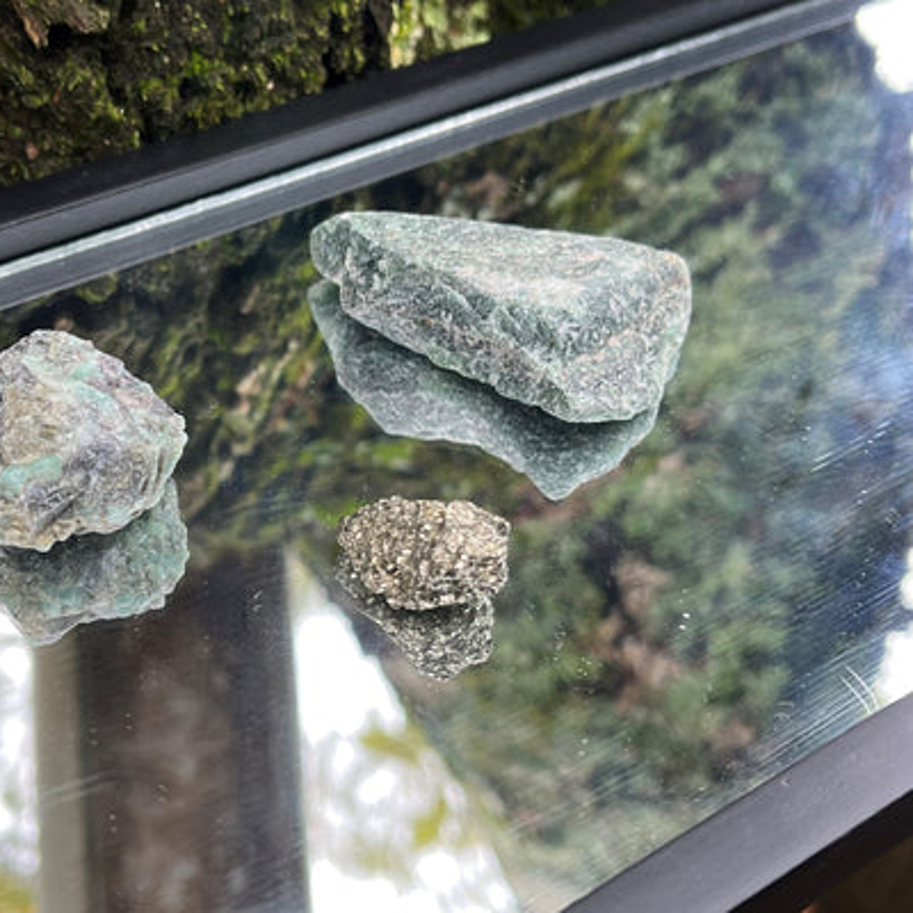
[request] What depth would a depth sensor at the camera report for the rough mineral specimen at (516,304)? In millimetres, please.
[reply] 344 millimetres
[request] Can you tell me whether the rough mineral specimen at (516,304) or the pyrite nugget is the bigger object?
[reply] The rough mineral specimen
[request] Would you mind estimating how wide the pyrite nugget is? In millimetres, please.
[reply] 16 millimetres
